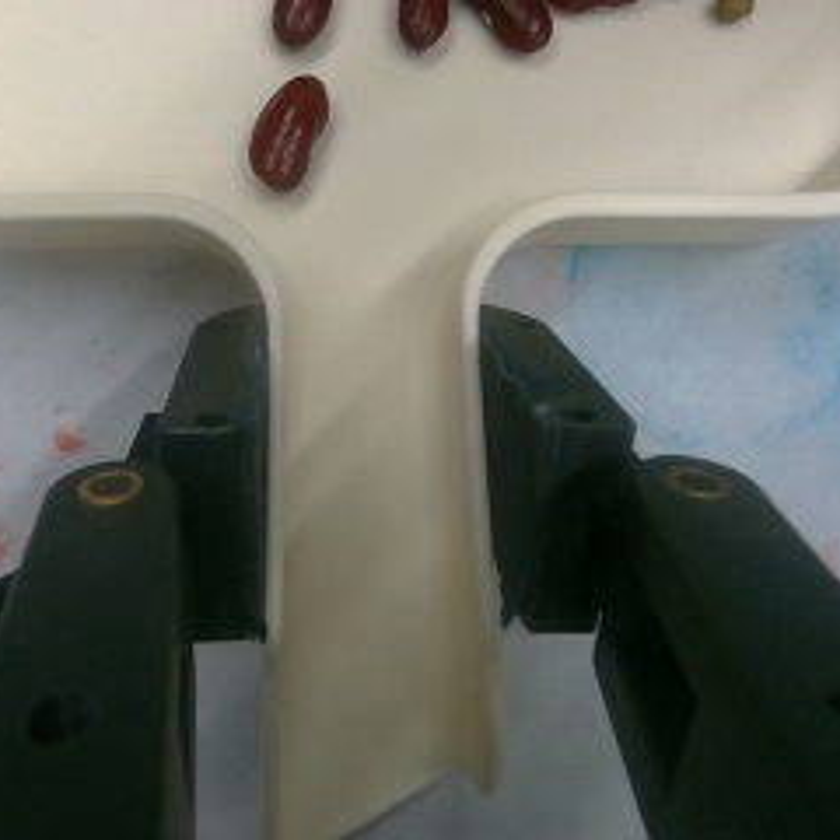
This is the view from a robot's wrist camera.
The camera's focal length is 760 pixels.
**Question:** Give me a length estimate for the bean at column 295, row 113.
**Answer:** About 15mm

